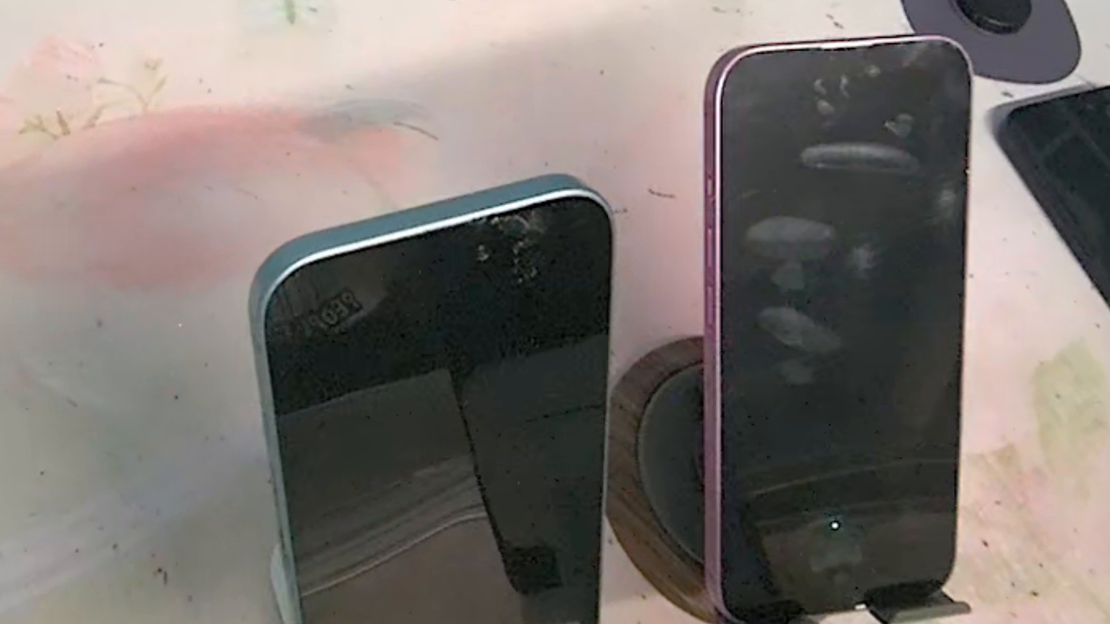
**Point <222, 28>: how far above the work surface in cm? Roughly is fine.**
0 cm.

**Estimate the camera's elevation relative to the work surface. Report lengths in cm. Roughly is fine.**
33 cm.

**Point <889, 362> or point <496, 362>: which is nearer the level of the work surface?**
Point <889, 362>.

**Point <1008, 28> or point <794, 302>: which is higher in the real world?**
Point <794, 302>.

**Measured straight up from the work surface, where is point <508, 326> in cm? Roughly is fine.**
15 cm.

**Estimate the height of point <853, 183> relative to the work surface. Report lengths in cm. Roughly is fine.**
12 cm.

